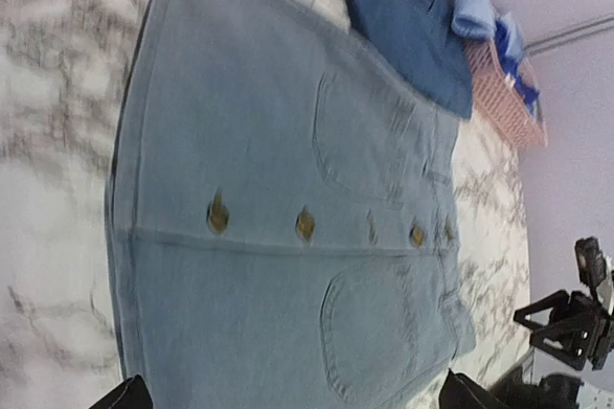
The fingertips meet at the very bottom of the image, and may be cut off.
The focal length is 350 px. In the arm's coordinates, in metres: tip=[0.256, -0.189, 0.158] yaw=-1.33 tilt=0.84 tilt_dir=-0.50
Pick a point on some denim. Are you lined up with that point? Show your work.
Denim: pixel (277, 346)
Going straight down, the gripper lands at: (160, 331)
Error right in the picture ~ 0.092 m
Error up in the picture ~ -0.020 m
Picture right, in the arm's axes = (cos(yaw), sin(yaw)) = (cos(-1.33), sin(-1.33)) = (0.238, -0.971)
Picture up, in the arm's axes = (-sin(yaw), cos(yaw)) = (0.971, 0.238)
Move = error right * picture right + error up * picture up = 0.092 * (0.238, -0.971) + (-0.020) * (0.971, 0.238) = (0.002, -0.094) m
Target = tip + move = (0.256, -0.189) + (0.002, -0.094) = (0.258, -0.283) m
Length of the move = sqrt(0.002**2 + (-0.094)**2) = 0.094 m
Lined up (within 0.02 m)? 0.094 >= 0.02, so no
